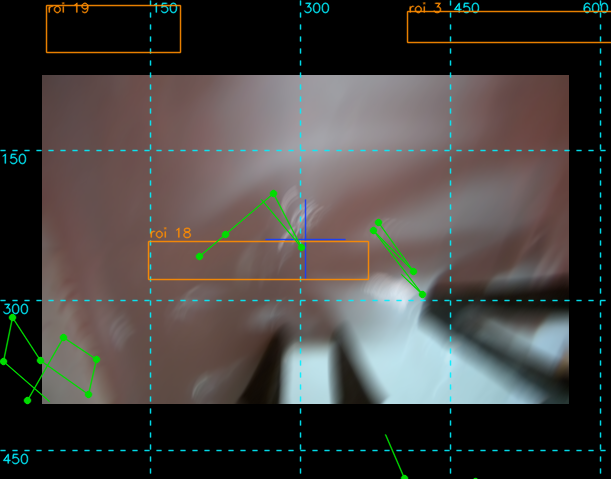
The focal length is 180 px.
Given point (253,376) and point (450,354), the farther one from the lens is point (450,354).
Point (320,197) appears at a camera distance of 7.4 cm.
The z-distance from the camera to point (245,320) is 9.1 cm.
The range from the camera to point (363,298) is 9.2 cm.
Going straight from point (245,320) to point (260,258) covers 3.2 cm.
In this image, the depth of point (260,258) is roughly 8.3 cm.
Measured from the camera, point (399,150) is 6.7 cm away.
